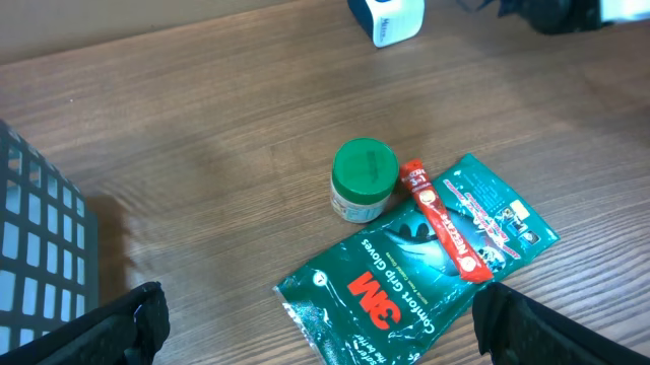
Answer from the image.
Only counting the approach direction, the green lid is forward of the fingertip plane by 9.0 inches.
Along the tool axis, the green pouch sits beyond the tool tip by 7.1 inches.
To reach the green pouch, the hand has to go right.
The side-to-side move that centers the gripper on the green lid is 1.6 inches right.
